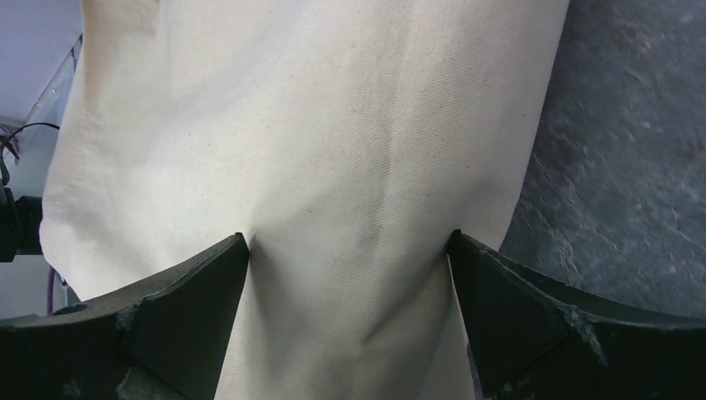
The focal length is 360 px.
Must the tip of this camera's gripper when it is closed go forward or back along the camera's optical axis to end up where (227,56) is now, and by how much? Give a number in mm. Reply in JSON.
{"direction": "forward", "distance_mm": 56}

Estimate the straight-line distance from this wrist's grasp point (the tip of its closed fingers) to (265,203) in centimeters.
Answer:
3.8

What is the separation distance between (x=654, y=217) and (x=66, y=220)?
0.361 m

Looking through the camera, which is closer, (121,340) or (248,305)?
(121,340)

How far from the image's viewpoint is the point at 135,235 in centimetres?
22.4

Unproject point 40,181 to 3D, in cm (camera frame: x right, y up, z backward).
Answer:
(-47.2, 3.1, -54.1)

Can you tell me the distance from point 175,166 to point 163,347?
0.154 meters

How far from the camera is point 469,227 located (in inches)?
5.25

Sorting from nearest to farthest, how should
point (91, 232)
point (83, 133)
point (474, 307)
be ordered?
point (474, 307), point (91, 232), point (83, 133)

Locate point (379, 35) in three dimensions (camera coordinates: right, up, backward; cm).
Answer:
(1.0, 6.0, -12.9)

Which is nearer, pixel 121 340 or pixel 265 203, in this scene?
pixel 121 340

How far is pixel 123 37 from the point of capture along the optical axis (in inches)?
10.73

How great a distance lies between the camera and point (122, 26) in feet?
0.892

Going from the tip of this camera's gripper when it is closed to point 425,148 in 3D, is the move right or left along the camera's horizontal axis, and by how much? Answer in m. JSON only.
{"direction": "right", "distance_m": 0.026}

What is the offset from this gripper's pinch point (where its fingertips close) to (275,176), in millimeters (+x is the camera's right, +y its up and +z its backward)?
(-30, 27, -1)

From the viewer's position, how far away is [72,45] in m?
0.537

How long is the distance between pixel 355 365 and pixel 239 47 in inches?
6.86

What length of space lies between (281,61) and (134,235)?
0.149 metres

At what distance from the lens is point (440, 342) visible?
0.139m

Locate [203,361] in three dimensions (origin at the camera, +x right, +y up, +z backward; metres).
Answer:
(-0.043, -0.047, -0.105)

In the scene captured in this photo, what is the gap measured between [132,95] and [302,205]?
208 mm

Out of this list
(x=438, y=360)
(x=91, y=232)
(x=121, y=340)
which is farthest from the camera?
(x=91, y=232)

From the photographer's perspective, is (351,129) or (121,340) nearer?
(121,340)

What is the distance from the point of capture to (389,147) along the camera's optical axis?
0.124 meters

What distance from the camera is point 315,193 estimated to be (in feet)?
0.440

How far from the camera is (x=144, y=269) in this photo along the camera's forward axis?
0.696 ft

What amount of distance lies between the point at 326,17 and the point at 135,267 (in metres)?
0.182
